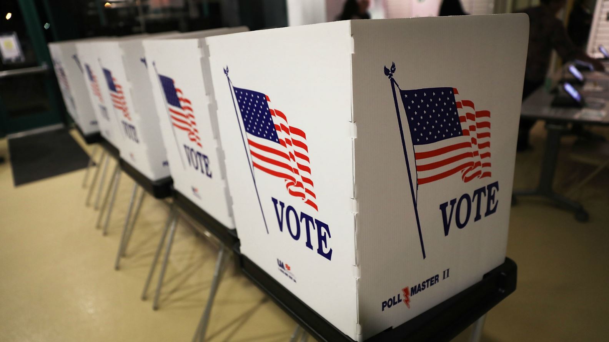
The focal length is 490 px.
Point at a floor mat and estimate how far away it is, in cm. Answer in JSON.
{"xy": [45, 156], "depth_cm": 407.4}
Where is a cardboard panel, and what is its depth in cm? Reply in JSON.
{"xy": [436, 156], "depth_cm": 79.0}
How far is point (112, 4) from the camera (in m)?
5.047
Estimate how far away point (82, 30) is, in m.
4.886
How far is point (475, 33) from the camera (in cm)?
77.4
